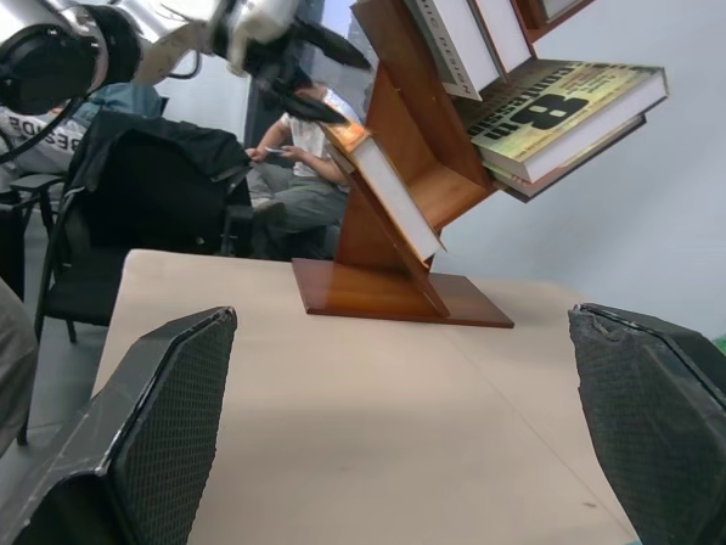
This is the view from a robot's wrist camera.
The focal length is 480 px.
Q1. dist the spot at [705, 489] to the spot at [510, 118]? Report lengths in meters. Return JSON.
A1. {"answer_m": 0.541}

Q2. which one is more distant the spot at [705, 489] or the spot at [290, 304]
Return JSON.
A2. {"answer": "spot at [290, 304]"}

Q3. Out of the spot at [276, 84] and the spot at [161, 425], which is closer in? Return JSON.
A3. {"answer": "spot at [161, 425]"}

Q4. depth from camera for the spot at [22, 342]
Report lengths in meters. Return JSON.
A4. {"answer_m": 0.719}

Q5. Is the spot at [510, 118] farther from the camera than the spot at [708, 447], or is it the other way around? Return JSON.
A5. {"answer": "spot at [510, 118]"}

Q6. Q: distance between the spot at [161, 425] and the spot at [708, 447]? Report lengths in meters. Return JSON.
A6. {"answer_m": 0.073}

